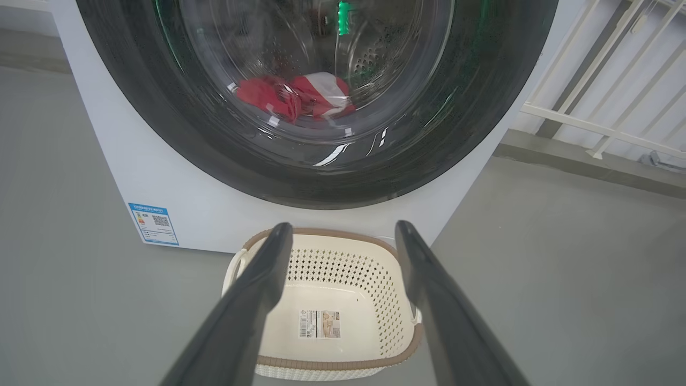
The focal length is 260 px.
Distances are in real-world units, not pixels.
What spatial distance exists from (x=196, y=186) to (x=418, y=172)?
359 millimetres

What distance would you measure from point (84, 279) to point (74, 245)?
0.324ft

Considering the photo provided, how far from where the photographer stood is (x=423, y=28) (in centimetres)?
32.4

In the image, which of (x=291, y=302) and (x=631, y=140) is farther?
(x=631, y=140)

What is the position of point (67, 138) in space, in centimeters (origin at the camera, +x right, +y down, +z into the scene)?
(-83.4, -21.4, 75.0)

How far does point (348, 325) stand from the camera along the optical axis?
1.721 feet

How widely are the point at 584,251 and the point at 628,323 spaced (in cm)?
27.0

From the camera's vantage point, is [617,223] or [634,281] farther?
[617,223]

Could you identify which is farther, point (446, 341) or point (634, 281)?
point (634, 281)

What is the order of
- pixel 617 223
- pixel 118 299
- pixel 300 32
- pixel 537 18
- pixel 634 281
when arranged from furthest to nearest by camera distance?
pixel 617 223, pixel 634 281, pixel 118 299, pixel 300 32, pixel 537 18

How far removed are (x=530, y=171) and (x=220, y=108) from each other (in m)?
1.459

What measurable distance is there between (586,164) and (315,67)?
1666 mm

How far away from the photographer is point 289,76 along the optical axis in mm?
415

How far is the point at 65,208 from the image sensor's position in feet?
1.898

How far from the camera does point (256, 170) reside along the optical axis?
0.377m

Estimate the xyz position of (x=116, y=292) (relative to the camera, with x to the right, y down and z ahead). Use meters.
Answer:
(-0.424, 0.158, 0.474)

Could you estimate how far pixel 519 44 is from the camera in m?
0.268

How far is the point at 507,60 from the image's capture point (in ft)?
0.917

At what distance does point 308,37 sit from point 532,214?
103.2 cm

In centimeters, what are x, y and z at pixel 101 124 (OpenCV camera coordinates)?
(-34.7, -12.1, 36.0)

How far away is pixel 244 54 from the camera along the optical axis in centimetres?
36.9

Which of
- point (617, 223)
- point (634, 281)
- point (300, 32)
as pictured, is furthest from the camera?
point (617, 223)

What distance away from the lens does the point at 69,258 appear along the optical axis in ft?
1.643
